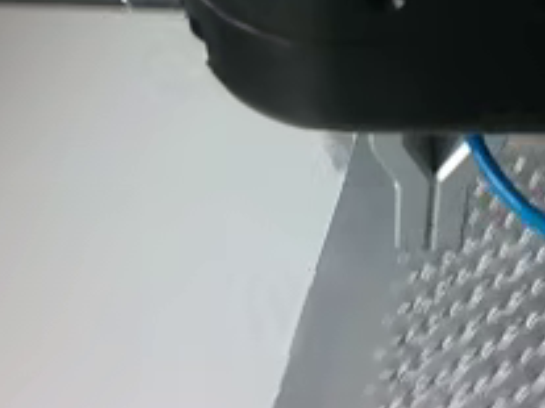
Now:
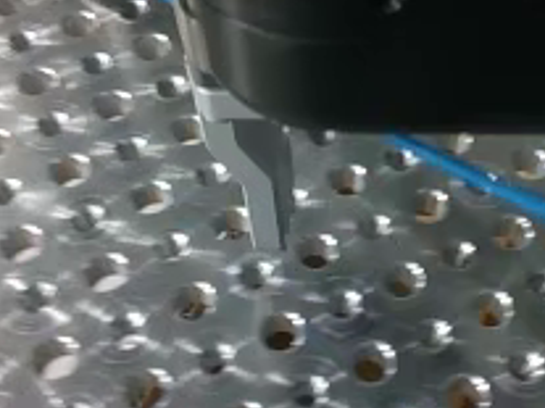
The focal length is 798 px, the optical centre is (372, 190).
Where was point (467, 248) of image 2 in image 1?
out of view
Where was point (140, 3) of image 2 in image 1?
out of view
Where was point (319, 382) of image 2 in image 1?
out of view
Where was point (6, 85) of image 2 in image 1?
out of view
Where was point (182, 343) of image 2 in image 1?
out of view
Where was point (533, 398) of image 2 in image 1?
out of view
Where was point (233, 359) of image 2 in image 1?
out of view
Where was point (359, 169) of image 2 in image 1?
out of view
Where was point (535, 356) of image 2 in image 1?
out of view
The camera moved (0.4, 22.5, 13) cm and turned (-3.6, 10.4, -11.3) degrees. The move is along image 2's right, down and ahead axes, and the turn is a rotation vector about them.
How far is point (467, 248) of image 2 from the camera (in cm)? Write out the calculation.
Match in image 1: out of view, so can't triangulate
Estimated depth ≈ 18.0 cm
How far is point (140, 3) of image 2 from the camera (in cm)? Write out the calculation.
Match in image 1: out of view, so can't triangulate
Estimated depth ≈ 21.2 cm
